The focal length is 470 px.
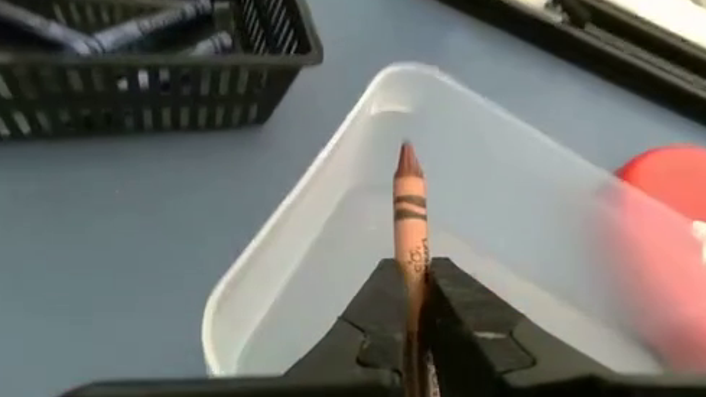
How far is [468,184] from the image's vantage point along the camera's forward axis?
0.218 m

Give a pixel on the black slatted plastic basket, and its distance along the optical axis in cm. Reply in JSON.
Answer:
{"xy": [110, 87], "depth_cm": 16.9}

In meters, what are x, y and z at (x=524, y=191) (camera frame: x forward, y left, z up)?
(0.212, -0.079, 0.003)

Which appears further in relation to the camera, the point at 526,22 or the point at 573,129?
the point at 526,22

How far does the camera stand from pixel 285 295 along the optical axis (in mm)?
184

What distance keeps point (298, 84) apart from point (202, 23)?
56 mm

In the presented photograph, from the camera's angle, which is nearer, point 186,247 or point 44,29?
point 186,247

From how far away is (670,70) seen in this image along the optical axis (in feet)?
1.118

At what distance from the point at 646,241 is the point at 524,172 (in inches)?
2.23

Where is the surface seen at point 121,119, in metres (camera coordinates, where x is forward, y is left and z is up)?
(0.188, 0.092, 0.031)

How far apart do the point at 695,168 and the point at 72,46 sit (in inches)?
13.04

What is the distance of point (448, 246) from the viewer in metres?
0.215

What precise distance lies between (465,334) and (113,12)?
23.8cm

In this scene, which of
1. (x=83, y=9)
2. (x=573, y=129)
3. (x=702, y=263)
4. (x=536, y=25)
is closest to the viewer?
(x=702, y=263)

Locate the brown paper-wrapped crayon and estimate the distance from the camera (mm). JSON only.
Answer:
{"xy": [410, 224], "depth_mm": 104}

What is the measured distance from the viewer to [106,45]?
0.682 feet

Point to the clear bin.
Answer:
(269, 275)

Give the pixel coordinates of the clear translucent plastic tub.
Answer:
(340, 210)

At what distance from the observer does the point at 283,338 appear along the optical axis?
0.174 meters

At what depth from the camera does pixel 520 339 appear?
6.6 cm

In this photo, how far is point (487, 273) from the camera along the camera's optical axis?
8.41 inches
